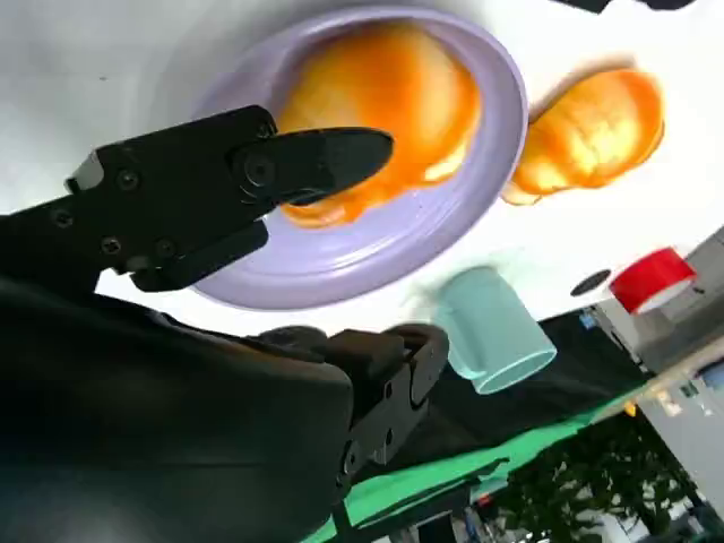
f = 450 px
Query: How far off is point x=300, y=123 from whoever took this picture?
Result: about 174 mm
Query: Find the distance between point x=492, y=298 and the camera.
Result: about 386 mm
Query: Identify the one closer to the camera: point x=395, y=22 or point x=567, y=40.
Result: point x=395, y=22
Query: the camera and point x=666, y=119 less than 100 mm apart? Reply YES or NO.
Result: NO
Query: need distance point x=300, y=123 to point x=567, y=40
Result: about 157 mm
